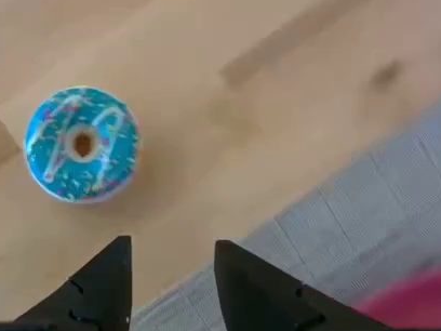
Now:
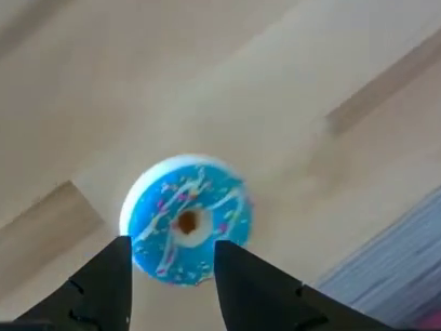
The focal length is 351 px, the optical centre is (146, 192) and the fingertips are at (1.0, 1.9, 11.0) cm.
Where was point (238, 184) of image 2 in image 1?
[121, 102]
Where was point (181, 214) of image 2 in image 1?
[74, 134]
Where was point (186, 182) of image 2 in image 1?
[69, 95]
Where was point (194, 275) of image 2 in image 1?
[78, 183]
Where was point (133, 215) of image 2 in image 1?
[32, 129]
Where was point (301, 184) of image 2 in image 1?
[208, 130]
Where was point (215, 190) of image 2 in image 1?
[95, 105]
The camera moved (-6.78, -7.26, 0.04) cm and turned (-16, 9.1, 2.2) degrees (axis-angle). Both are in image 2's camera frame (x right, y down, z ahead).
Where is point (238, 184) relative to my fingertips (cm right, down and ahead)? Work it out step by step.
Match in image 1: (121, 102)
Lens distortion: small
With the camera's turn undone = (121, 102) rotated by (16, -9.1, -2.2) degrees = (51, -16)
Parallax in y = -16 - 184 = -200 px
Pixels from centre = -16 - 192 = -208 px
Depth = (focal length * move down - pixels from centre * move ahead) / parallax = (351 * (-7.26) - (-208) * 0.04) / (-200) = (-2548.26 - (-8.32)) / (-200) = -2539.94 / (-200) = 12.7 cm
Right of the camera = (x - centre x) * depth / focal length = (238 - 146) * 12.7 / 351 = 3.3 cm
Down from the camera = (y - centre y) * depth / focal length = (184 - 192) * 12.7 / 351 = -0.3 cm
From the fingertips = (right, down, depth) - fingertips = (3.3, -0.3, 12.7) - (1.0, 1.9, 11.0) = (2.3, -2.2, 1.7) cm
Would the fingertips close on that exact spot? no
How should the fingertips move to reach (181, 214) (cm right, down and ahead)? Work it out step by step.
Match in image 1: (74, 134)
Lens distortion: small
With the camera's turn undone = (74, 134) rotated by (16, -9.1, -2.2) degrees = (-1, 24)
Parallax in y = 24 - 214 = -190 px
Pixels from centre = 24 - 192 = -168 px
Depth = (focal length * move down - pixels from centre * move ahead) / parallax = (351 * (-7.26) - (-168) * 0.04) / (-190) = (-2548.26 - (-6.72)) / (-190) = -2541.54 / (-190) = 13.4 cm
Right of the camera = (x - centre x) * depth / focal length = (181 - 146) * 13.4 / 351 = 1.3 cm
Down from the camera = (y - centre y) * depth / focal length = (214 - 192) * 13.4 / 351 = 0.8 cm
From the fingertips = (right, down, depth) - fingertips = (1.3, 0.8, 13.4) - (1.0, 1.9, 11.0) = (0.3, -1.1, 2.4) cm
Would the fingertips close on that exact spot? no
